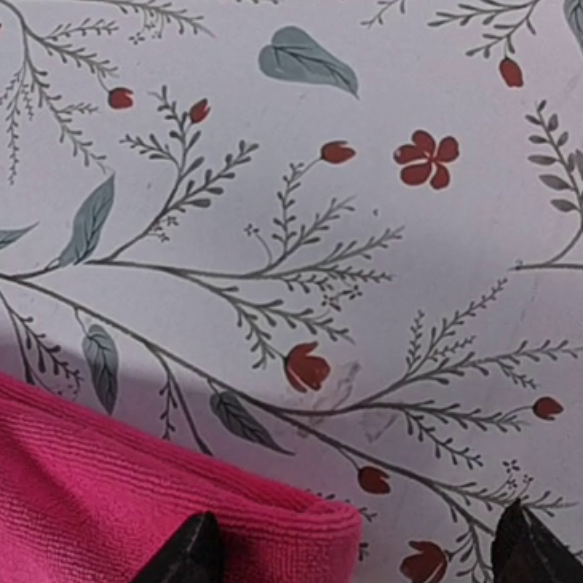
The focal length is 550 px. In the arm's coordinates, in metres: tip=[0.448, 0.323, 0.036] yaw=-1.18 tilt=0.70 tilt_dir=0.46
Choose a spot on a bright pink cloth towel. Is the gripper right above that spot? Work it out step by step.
Bright pink cloth towel: pixel (2, 508)
Spot straight below the gripper: (361, 525)
Gap right in the picture ≈ -0.078 m
Gap up in the picture ≈ -0.001 m
Picture right, in the arm's axes = (cos(yaw), sin(yaw)) = (cos(-1.18), sin(-1.18)) = (0.381, -0.925)
Picture up, in the arm's axes = (-sin(yaw), cos(yaw)) = (0.925, 0.381)
Move = gap right × picture right + gap up × picture up = -0.078 × (0.381, -0.925) + (-0.001) × (0.925, 0.381) = (-0.031, 0.072) m
Target = tip + move = (0.448, 0.323) + (-0.031, 0.072) = (0.417, 0.395) m
Length of the move = √((-0.031)² + 0.072²) = 0.078 m
Lined up (within 0.02 m)? 0.078 ≥ 0.02, so no
